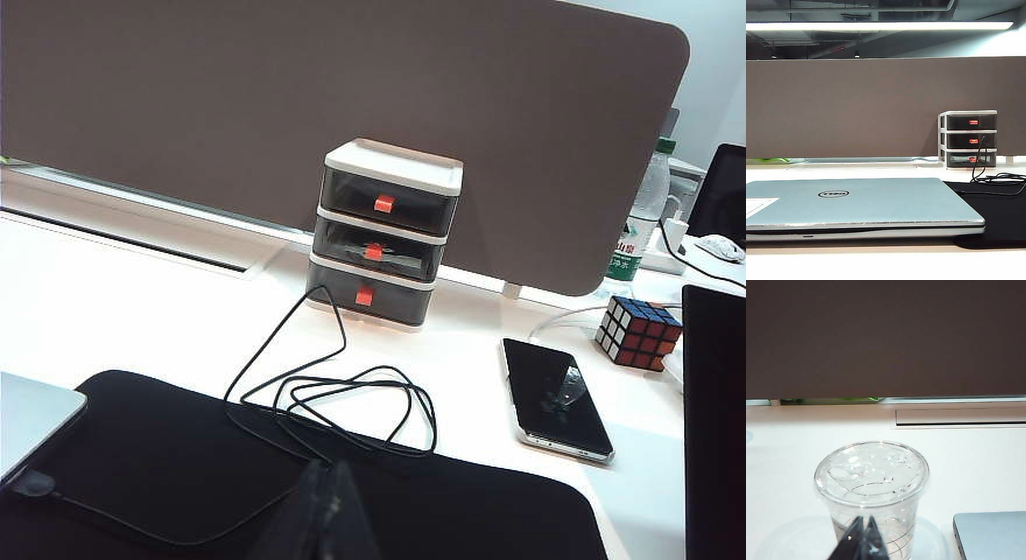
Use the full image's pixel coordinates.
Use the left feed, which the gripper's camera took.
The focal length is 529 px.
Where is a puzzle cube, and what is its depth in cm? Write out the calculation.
Position in the image: (635, 330)
Edge pixels: (625, 366), (650, 303)
Span in pixels = sqrt((650 - 625)^2 + (366 - 303)^2) = 68 px
Physical span: about 7.6 cm
Depth = focal length * physical span / span in pixels = 529 * 7.6 / 68 = 59.1 cm
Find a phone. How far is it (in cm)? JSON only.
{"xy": [558, 400], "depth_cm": 46.1}
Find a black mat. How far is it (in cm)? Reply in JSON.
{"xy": [175, 455], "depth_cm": 32.3}
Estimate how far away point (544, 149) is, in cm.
61.2
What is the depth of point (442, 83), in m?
0.604
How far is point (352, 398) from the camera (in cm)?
42.0
